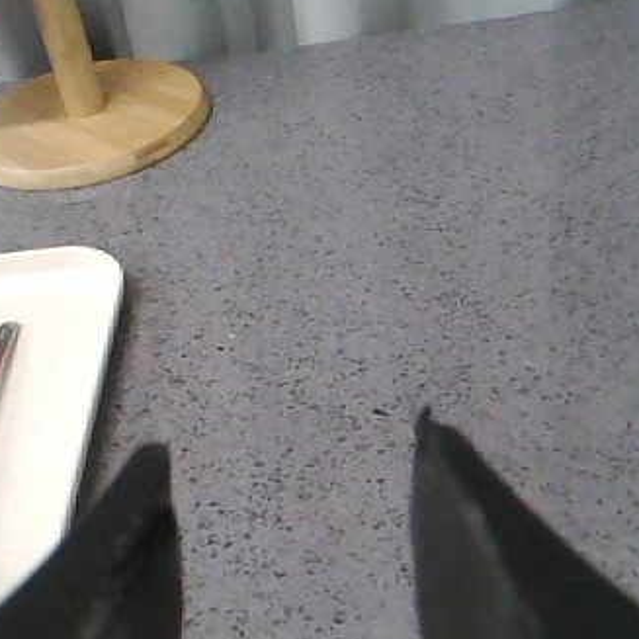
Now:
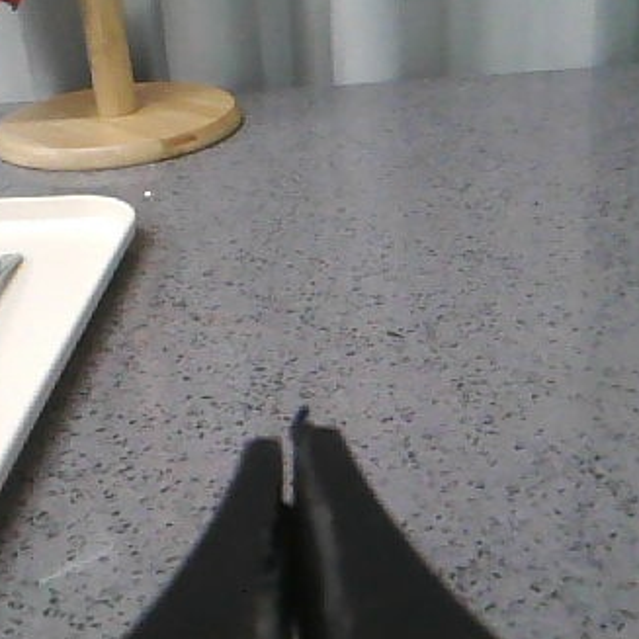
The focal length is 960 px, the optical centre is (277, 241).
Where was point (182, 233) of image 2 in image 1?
[169, 279]
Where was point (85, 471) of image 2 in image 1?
hidden
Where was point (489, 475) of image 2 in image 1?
hidden
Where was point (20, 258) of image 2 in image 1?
[18, 328]
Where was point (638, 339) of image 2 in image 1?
[601, 408]
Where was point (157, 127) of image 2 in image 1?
[128, 133]
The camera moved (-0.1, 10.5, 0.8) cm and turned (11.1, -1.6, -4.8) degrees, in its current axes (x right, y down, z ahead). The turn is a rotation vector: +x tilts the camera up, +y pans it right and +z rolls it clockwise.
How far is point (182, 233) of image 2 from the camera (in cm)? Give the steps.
In image 1: (169, 279)
Lens distortion: small
With the camera's turn undone = (169, 279) rotated by (-11.1, 1.6, 4.8) degrees = (183, 460)
Shift in y = 460 - 233 = 227 px
Pixels from centre = 460 - 241 = 219 px
Depth = (focal length * move down - pixels from centre * move ahead) / shift = (960 * 10.5 - 219 * 0.8) / 227 = (10080 - 175.2) / 227 = 9904.8 / 227 = 43.6 cm
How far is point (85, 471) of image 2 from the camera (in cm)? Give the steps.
In image 1: hidden, so can't triangulate
Depth ~ 27.8 cm
